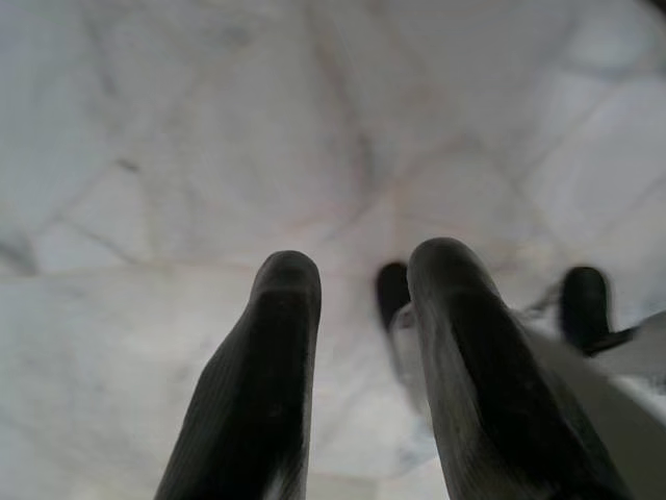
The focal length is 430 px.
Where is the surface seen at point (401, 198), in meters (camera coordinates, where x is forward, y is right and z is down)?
(0.634, 0.095, -0.078)

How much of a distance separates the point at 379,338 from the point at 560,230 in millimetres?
313

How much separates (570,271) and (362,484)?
0.458 meters

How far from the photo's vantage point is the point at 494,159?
62.5cm

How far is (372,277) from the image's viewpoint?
644 mm

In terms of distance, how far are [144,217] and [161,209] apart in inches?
1.23

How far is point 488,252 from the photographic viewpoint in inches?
24.88

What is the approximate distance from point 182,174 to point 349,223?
26.7cm

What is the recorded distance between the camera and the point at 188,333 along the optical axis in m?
0.666

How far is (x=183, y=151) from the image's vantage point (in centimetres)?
65.1

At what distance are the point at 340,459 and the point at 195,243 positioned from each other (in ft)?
1.337

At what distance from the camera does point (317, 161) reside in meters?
0.637

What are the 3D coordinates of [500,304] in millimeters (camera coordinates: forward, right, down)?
(86, 33, 11)

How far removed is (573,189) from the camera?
62.1cm

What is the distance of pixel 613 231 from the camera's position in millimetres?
622

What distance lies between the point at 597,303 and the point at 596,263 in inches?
2.44

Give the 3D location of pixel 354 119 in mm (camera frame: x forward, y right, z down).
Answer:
(631, 25, -196)

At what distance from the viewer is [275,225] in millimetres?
646
